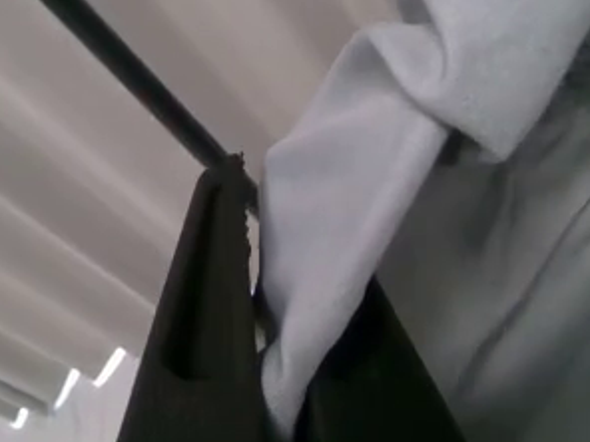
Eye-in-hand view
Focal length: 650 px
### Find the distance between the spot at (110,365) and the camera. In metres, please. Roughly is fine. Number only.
1.6

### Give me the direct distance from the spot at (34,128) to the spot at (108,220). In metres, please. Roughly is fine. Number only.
0.3

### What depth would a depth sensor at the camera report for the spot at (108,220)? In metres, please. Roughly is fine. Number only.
1.3

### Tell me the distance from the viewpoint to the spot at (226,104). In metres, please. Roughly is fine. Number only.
1.2

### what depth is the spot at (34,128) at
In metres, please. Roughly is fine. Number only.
1.1

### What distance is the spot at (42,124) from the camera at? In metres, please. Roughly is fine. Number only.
1.1

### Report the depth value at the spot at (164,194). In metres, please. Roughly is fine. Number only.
1.3

